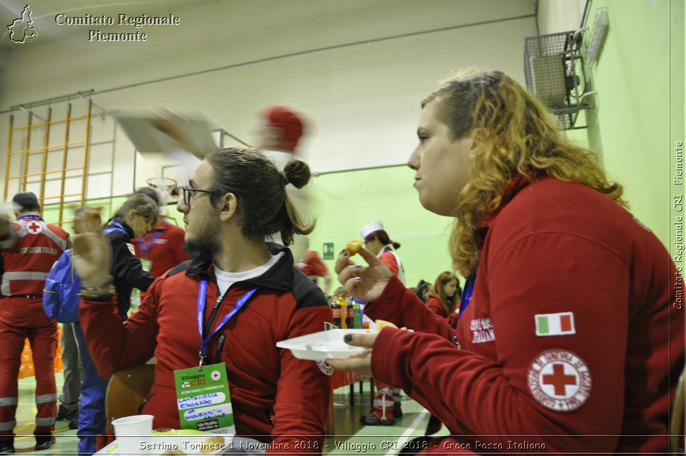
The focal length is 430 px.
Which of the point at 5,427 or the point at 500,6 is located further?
the point at 500,6

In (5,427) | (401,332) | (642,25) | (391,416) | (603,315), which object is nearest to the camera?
(603,315)

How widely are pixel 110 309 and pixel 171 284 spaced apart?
0.20 meters

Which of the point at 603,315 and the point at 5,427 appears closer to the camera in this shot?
the point at 603,315

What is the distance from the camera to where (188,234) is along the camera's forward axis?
148 centimetres

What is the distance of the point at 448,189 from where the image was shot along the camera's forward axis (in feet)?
3.30

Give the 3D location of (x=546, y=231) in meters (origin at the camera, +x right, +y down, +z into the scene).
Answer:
(0.32, 0.01, 0.67)

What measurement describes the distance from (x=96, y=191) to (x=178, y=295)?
767cm

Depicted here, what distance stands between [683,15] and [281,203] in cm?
140

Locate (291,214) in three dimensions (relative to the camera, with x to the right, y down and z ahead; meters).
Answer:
(-0.19, -0.05, 1.63)

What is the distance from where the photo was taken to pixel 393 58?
7.19 metres

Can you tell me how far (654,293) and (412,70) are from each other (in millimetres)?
6952

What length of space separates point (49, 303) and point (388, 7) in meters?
6.67

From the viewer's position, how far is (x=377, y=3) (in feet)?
23.9

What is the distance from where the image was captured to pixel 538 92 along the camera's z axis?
3779 millimetres

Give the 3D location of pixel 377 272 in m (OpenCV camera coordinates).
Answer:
(0.10, 0.14, 1.32)

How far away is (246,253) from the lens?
1485 mm

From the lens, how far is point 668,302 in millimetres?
724

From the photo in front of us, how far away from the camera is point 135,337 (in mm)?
1507

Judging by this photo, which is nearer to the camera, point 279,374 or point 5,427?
point 279,374

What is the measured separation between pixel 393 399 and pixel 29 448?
9.37ft

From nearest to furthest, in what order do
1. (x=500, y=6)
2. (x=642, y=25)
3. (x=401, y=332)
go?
(x=401, y=332)
(x=642, y=25)
(x=500, y=6)

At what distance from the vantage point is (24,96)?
611cm
